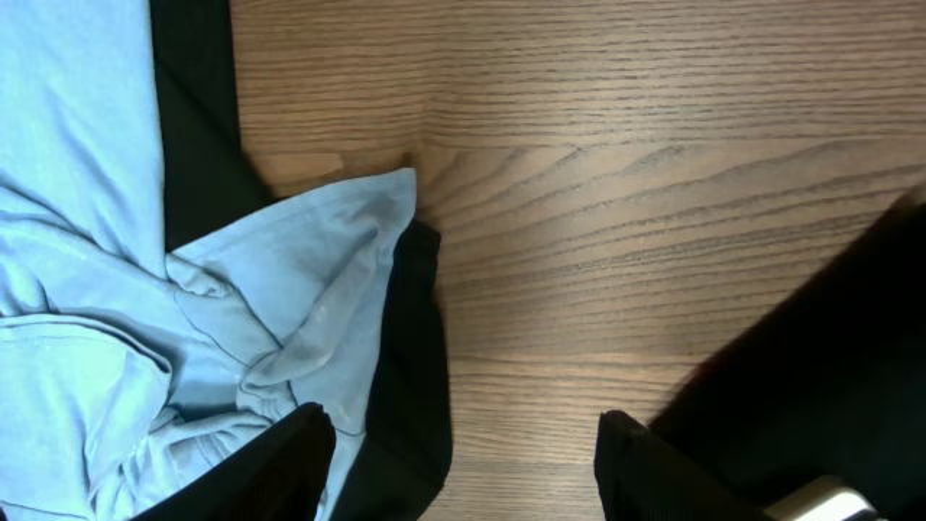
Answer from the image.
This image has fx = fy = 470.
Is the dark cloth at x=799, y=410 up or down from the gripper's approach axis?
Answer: down
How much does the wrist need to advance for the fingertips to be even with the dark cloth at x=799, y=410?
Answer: 4.6in
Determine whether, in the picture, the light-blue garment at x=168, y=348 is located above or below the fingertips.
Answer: above
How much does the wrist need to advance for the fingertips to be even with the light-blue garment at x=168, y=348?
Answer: 6.2in
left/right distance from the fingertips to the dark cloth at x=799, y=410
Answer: 7.0in to the right
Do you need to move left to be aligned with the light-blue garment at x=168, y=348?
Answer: yes
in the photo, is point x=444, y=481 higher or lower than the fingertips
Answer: lower
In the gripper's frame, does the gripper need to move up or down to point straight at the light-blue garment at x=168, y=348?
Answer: down
